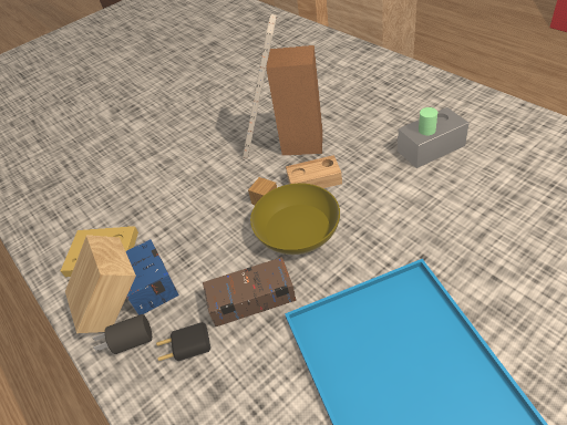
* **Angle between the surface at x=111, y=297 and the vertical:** 0 degrees
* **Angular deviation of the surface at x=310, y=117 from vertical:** 0 degrees
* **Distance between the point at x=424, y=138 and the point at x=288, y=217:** 8.6 inches
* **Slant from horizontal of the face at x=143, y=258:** 0 degrees
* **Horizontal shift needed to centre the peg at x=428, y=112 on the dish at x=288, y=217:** 9.1 inches
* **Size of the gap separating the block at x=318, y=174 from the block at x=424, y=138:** 3.8 inches
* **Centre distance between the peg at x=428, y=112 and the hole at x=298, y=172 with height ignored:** 7.5 inches
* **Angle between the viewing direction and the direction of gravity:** 44 degrees
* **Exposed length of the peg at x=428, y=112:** 1.2 inches
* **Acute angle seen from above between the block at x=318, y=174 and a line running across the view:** 11 degrees
